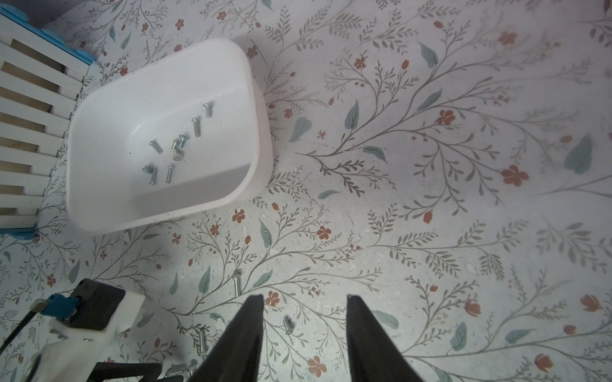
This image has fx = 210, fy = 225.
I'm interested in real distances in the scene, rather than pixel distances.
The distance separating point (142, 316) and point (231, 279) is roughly 14.0 centimetres.
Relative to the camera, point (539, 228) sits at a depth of 18.3 centimetres.
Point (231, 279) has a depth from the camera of 25.1 centimetres.
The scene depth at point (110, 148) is 29.4 centimetres.
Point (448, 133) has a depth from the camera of 21.1 centimetres.
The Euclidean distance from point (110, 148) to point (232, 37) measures 22.1 centimetres.
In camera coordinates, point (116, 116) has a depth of 28.7 centimetres.
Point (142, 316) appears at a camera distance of 27.7 centimetres.
